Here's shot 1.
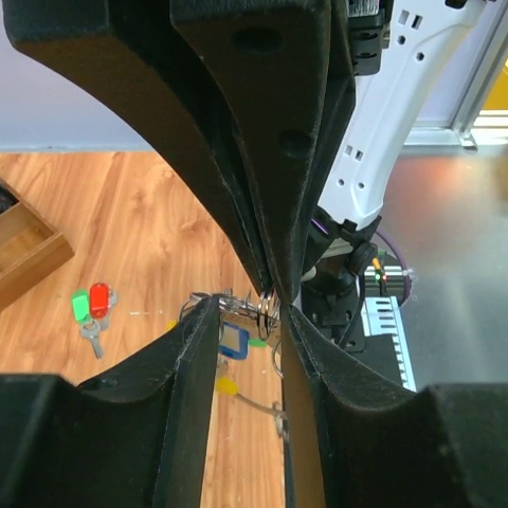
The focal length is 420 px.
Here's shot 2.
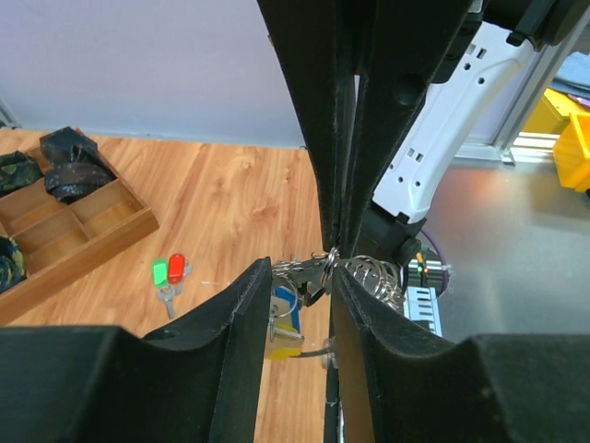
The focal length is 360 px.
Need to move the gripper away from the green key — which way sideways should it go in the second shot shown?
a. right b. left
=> a
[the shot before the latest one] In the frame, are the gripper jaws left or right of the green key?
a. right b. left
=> a
